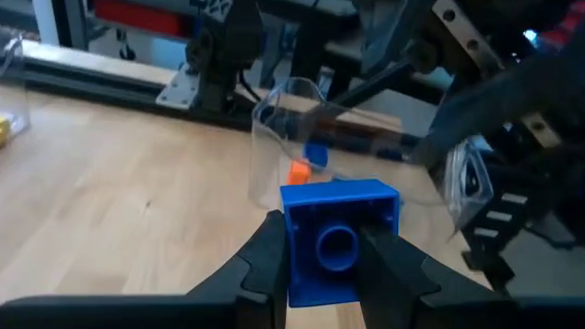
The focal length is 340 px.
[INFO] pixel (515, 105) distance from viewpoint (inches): 6.2
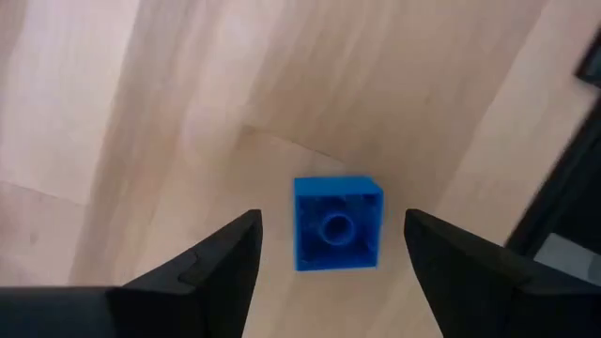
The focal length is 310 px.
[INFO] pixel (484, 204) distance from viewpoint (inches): 5.7
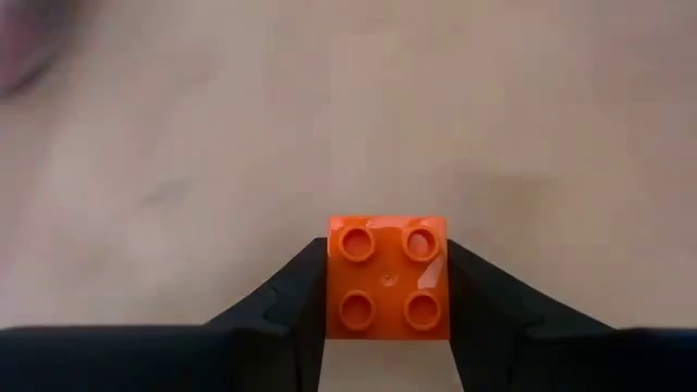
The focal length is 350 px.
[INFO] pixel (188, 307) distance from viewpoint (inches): 4.5
